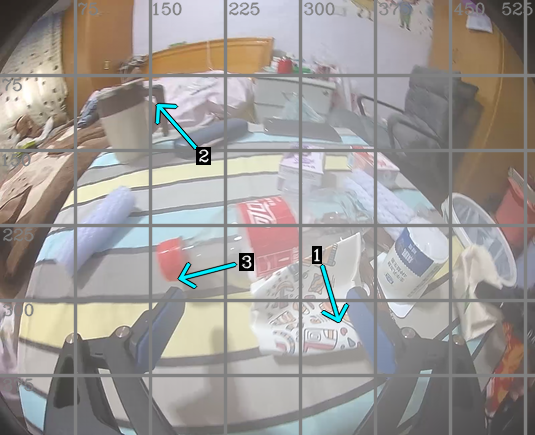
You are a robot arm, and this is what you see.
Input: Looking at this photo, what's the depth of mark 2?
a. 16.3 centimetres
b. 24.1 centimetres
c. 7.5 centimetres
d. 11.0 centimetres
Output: b.
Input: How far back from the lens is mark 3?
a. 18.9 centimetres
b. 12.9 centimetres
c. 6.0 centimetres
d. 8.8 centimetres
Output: b.
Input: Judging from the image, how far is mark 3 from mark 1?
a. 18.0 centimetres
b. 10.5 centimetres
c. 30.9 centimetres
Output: b.
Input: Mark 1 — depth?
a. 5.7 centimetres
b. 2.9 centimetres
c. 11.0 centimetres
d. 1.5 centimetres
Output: c.
